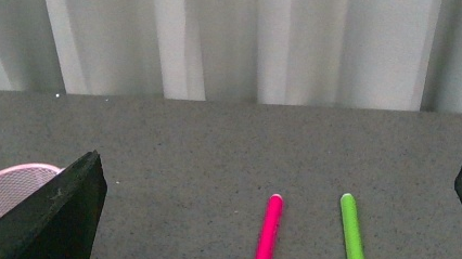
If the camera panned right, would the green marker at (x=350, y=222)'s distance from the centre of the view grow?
no
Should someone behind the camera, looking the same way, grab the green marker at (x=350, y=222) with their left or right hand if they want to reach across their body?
left
